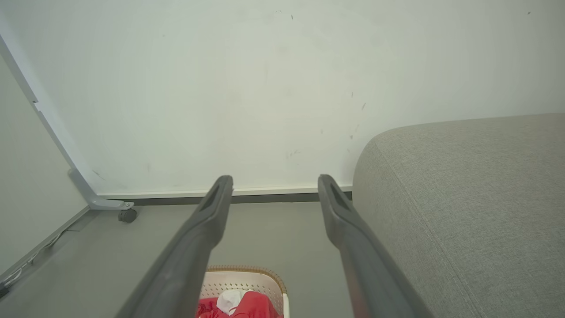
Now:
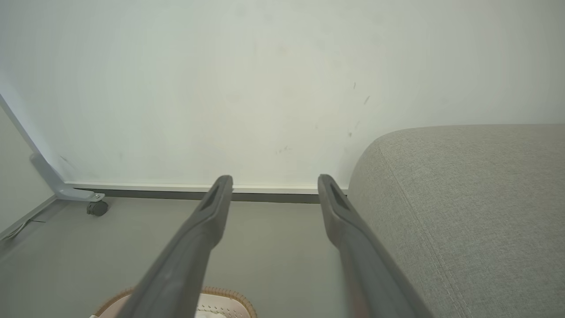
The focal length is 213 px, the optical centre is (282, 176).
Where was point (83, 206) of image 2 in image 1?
[114, 215]
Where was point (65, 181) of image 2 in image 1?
[97, 193]
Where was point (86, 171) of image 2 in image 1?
[116, 183]
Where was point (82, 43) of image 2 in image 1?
[119, 71]
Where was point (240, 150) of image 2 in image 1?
[255, 156]
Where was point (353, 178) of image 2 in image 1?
[356, 176]
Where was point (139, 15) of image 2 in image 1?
[169, 47]
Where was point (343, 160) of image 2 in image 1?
[345, 160]
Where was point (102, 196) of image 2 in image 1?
[132, 204]
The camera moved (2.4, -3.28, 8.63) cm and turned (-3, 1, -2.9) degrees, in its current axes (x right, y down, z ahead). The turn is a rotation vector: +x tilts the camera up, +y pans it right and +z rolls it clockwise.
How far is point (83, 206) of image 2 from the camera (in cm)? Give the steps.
Same point in image 1: (114, 215)
Lens distortion: too large to triangulate
Depth by eye ≈ 78.0 cm
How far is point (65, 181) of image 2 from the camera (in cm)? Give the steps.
Same point in image 1: (97, 193)
Lens distortion: too large to triangulate
Depth by eye ≈ 79.7 cm
